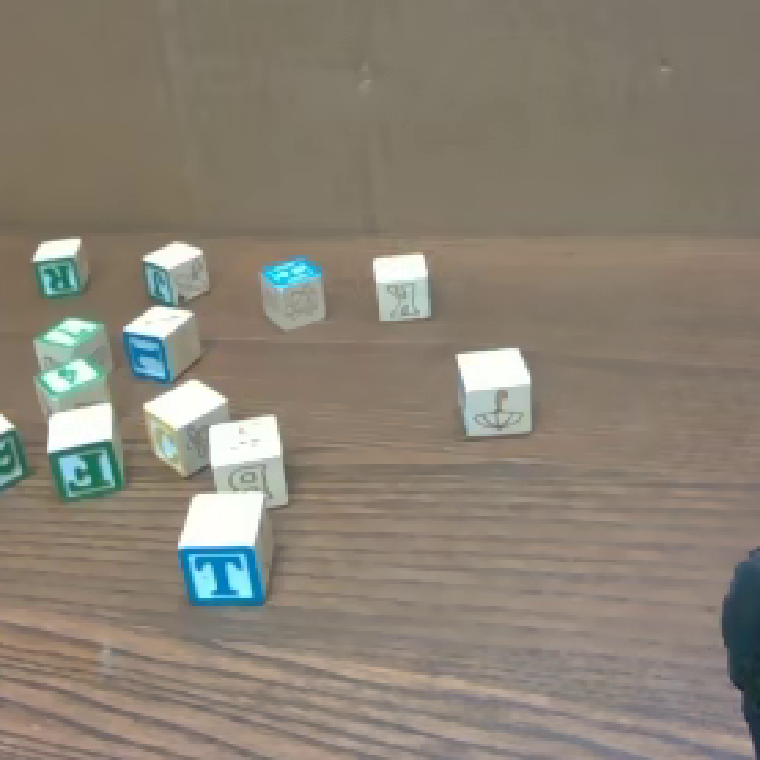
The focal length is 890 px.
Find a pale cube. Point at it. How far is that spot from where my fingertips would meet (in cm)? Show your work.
Where the fingertips would meet: pixel (300, 589), depth ≈ 9.5 cm
Pale cube: pixel (489, 371), depth ≈ 41.1 cm
Forward = object depth − fingertip depth = 41.1 − 9.5 = 31.6 cm
Right of the fingertips ≈ 8.7 cm
Down from the fingertips ≈ 1.5 cm
Total distance = √(forward² + right² + down²) = √(31.6² + 8.7² + 1.5²) = 32.8 cm
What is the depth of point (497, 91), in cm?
57.8
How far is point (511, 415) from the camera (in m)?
0.410
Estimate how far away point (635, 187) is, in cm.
57.7
